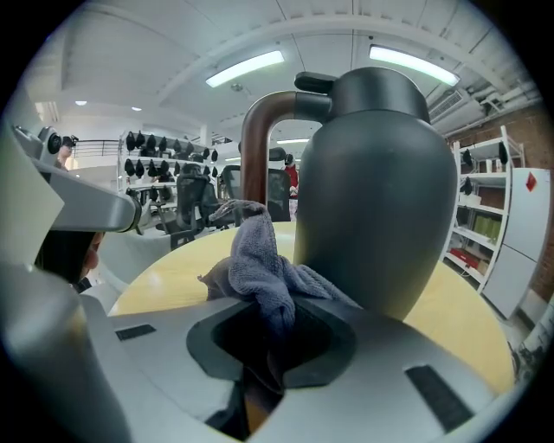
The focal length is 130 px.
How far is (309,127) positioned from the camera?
3573 mm

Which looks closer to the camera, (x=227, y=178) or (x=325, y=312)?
(x=325, y=312)

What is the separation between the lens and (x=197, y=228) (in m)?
1.488

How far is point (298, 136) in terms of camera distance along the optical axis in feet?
14.006

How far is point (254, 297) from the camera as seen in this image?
8.1 cm

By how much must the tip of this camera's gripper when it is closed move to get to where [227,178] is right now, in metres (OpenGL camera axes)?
(-0.322, 0.350, -0.700)

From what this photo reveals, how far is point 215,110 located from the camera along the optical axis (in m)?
2.489

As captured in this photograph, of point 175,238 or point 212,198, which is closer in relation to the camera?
point 175,238

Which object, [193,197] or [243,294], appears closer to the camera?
[243,294]

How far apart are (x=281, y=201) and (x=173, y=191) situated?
7.570 feet

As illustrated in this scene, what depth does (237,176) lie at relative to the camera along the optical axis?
0.829m

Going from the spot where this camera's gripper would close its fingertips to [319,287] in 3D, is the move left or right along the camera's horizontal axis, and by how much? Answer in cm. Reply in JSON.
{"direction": "right", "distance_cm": 3.8}

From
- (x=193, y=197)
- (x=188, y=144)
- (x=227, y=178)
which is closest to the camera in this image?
(x=227, y=178)

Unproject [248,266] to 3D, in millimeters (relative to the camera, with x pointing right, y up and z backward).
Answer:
(-20, -29, -87)

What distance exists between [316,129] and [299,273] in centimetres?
488.5

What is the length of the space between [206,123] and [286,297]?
4.321 meters

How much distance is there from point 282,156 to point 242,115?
3306mm

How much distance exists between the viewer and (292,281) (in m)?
0.089

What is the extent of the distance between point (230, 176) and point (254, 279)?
0.860m

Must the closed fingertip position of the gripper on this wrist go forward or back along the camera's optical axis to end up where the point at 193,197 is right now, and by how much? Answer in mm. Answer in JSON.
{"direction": "forward", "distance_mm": 1286}

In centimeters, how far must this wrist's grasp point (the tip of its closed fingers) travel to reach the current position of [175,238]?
71.0

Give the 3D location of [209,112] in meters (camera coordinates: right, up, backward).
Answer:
(-1.735, 2.859, -2.556)

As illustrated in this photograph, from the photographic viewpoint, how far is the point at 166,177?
1871 millimetres

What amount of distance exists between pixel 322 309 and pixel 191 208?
169.0 centimetres

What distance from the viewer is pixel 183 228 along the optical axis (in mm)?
1306

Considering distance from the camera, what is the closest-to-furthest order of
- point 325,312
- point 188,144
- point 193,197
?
point 325,312 → point 193,197 → point 188,144

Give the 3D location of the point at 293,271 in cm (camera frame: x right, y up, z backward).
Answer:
(1.1, -3.4, -9.1)
